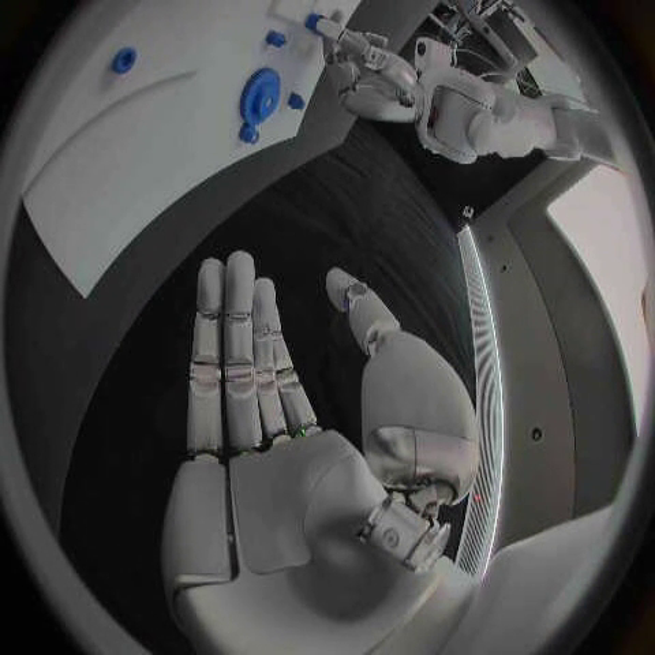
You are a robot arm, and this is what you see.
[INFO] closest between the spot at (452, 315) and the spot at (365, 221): The spot at (365, 221)
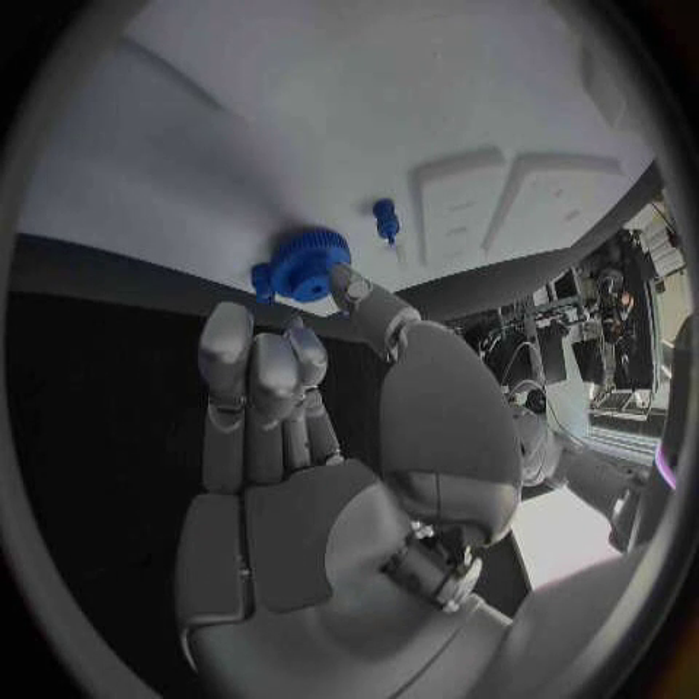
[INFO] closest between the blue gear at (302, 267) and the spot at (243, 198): The spot at (243, 198)
